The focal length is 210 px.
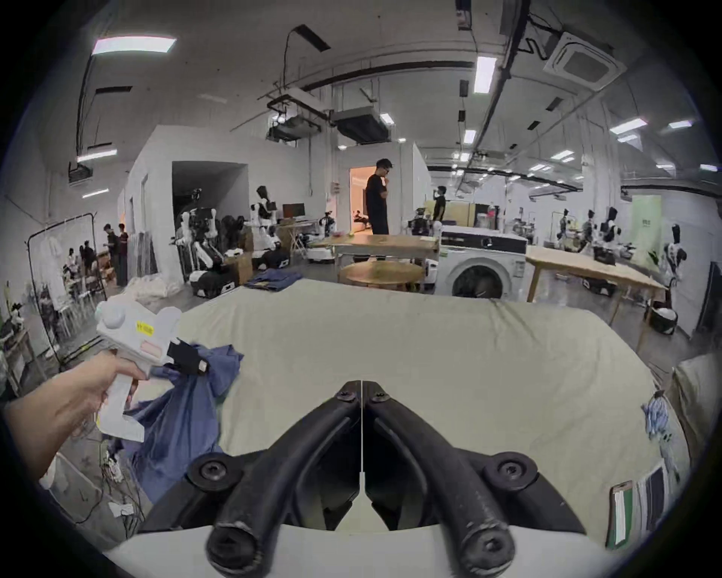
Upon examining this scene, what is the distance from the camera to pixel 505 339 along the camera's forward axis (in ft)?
1.931

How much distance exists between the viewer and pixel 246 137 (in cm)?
369.6

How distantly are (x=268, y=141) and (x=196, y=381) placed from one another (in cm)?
597.4

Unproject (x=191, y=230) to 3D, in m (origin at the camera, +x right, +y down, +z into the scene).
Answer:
(-2.305, -0.802, 2.234)

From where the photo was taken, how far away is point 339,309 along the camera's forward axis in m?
0.863

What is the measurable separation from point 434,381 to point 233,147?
17.705ft

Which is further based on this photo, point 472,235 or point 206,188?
point 206,188

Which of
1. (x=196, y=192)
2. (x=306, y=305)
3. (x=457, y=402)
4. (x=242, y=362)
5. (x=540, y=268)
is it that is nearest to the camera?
(x=457, y=402)

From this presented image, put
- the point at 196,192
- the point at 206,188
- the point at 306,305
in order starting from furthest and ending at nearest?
1. the point at 206,188
2. the point at 196,192
3. the point at 306,305

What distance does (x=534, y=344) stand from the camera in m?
0.539

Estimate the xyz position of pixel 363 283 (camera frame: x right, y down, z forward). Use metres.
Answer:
(0.018, -0.047, 1.639)

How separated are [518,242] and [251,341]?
4.817ft

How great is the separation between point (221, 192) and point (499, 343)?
6253mm

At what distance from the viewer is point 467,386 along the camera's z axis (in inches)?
17.05

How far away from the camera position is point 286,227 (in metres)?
4.387

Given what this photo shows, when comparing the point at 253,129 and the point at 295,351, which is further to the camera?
the point at 253,129

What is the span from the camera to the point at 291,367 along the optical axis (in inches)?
20.31

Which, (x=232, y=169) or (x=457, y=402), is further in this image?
(x=232, y=169)

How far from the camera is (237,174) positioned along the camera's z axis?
4141 millimetres

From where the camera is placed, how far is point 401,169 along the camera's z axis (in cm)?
546.1

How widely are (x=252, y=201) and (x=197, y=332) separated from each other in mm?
4723

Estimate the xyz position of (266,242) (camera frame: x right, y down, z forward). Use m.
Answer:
(-1.746, -0.865, 3.628)

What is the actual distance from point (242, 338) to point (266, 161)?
5.463 m
